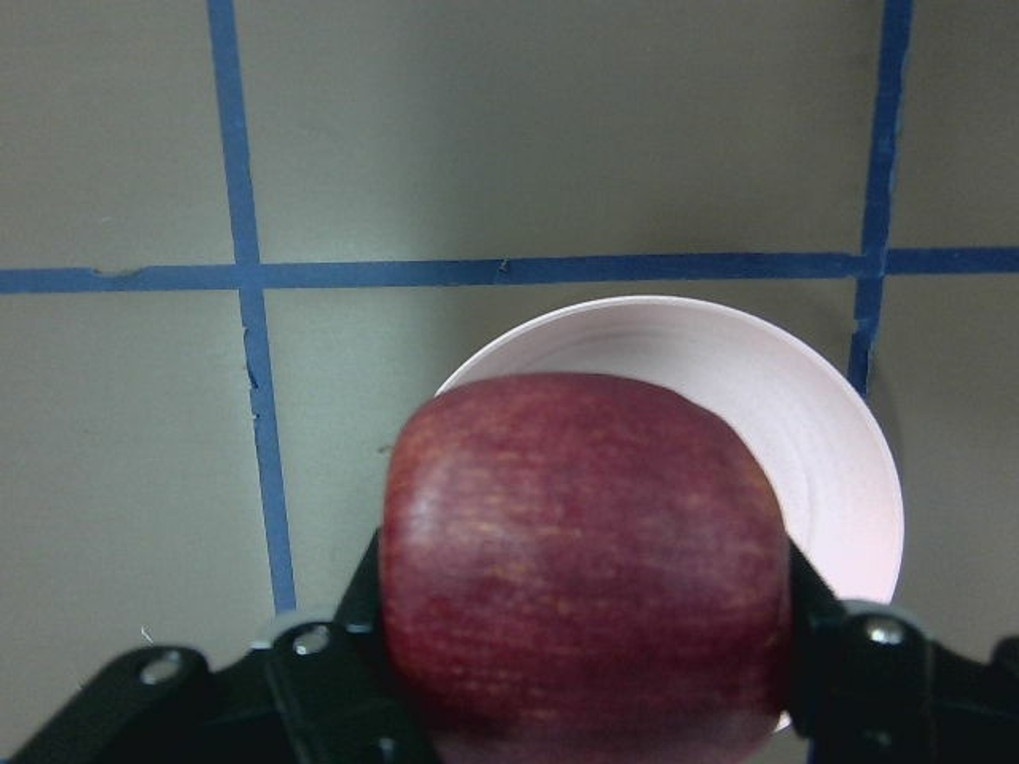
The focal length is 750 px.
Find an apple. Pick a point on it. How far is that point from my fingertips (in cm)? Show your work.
Where the fingertips would meet: at (576, 559), depth ≈ 15.9 cm
Apple: at (585, 541), depth ≈ 10.7 cm
Forward = object depth − fingertip depth = 10.7 − 15.9 = -5.2 cm
Right of the fingertips ≈ -0.2 cm
Down from the fingertips ≈ -1.5 cm
Straight-line distance = √(forward² + right² + down²) = √((-5.2)² + (-0.2)² + (-1.5)²) = 5.4 cm
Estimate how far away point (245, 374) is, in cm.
30.5
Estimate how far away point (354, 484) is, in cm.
31.5
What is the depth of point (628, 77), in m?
0.269
